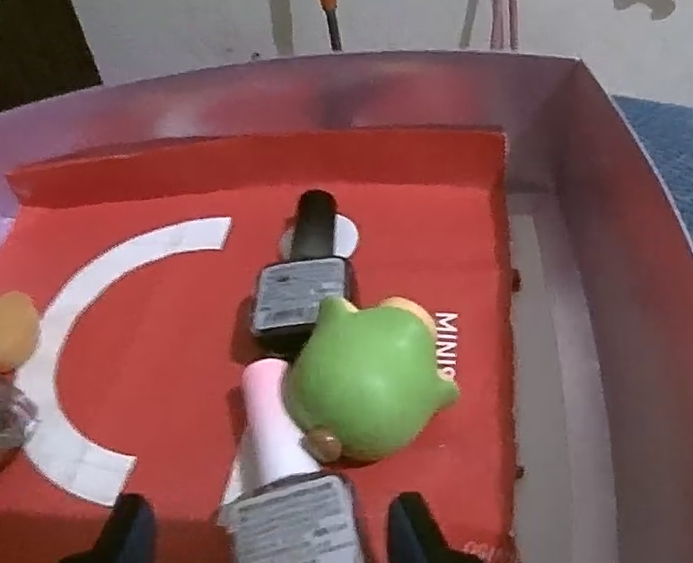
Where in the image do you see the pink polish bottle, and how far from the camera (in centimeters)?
[288, 506], 12.5 centimeters

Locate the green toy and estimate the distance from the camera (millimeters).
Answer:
(371, 375), 137 millimeters

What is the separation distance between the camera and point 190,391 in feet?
0.595

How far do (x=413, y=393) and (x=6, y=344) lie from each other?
0.519 feet

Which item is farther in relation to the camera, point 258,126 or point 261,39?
point 261,39

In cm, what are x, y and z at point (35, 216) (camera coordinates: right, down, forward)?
(-17.0, -4.1, 27.0)

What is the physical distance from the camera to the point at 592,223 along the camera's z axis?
184 millimetres

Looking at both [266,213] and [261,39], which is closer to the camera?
[266,213]

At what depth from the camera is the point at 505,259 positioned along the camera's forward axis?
0.203 m

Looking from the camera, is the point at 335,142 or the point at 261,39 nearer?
the point at 335,142

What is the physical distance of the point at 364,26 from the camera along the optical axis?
46.91 inches

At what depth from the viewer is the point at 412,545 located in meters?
0.094

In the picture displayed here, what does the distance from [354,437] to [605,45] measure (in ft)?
4.278

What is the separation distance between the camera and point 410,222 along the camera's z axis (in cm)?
22.4

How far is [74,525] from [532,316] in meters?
0.170

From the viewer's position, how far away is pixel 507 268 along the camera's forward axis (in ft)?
0.655

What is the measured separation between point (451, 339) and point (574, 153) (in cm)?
9.3

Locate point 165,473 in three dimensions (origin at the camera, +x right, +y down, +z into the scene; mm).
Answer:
(-56, 60, 158)

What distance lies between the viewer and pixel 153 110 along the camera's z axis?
231mm
